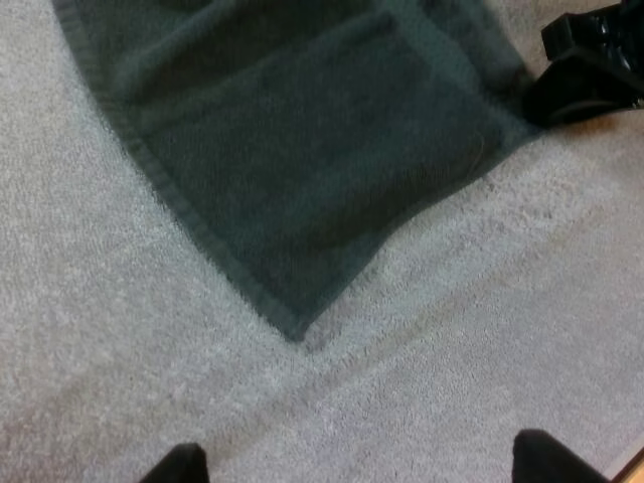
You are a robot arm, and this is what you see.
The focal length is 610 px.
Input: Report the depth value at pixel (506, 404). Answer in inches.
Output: Depth: 14.2in.
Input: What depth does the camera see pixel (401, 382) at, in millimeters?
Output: Approximately 347mm.
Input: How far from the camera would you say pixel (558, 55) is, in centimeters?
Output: I'd estimate 39.0cm.
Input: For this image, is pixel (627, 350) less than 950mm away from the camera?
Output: yes
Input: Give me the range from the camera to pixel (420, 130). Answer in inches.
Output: It's 15.8in away.
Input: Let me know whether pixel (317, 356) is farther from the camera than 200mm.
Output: yes
